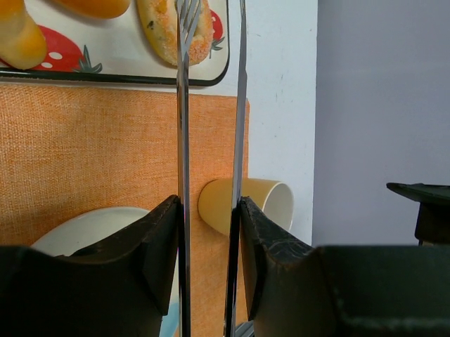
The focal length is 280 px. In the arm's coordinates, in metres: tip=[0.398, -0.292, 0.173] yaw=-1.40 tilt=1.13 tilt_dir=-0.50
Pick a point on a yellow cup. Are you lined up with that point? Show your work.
Yellow cup: at (213, 208)
Where the gripper would land if it went straight down: (80, 180)
Gap right in the image ≈ 0.147 m
Gap up in the image ≈ -0.048 m
Image right, in the arm's axes = (cos(yaw), sin(yaw)) = (cos(-1.40), sin(-1.40)) = (0.170, -0.985)
Image up, in the arm's axes = (-sin(yaw), cos(yaw)) = (0.985, 0.170)
Move = gap right × image right + gap up × image up = 0.147 × (0.170, -0.985) + (-0.048) × (0.985, 0.170) = (-0.022, -0.153) m
New position = tip + move = (0.398, -0.292) + (-0.022, -0.153) = (0.376, -0.445) m
Distance to move = √((-0.022)² + (-0.153)²) = 0.155 m
Lined up (within 0.02 m)? 0.155 ≥ 0.02, so no
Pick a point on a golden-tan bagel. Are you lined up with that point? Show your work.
Golden-tan bagel: at (157, 13)
Where the gripper would land if it went straight down: (80, 180)
Gap right in the image ≈ 0.064 m
Gap up in the image ≈ 0.153 m
Image right, in the arm's axes = (cos(yaw), sin(yaw)) = (cos(-1.40), sin(-1.40)) = (0.170, -0.985)
Image up, in the arm's axes = (-sin(yaw), cos(yaw)) = (0.985, 0.170)
Move = gap right × image right + gap up × image up = 0.064 × (0.170, -0.985) + 0.153 × (0.985, 0.170) = (0.162, -0.037) m
New position = tip + move = (0.398, -0.292) + (0.162, -0.037) = (0.560, -0.329) m
Distance to move = √(0.162² + (-0.037)²) = 0.166 m
Lined up (within 0.02 m)? 0.166 ≥ 0.02, so no
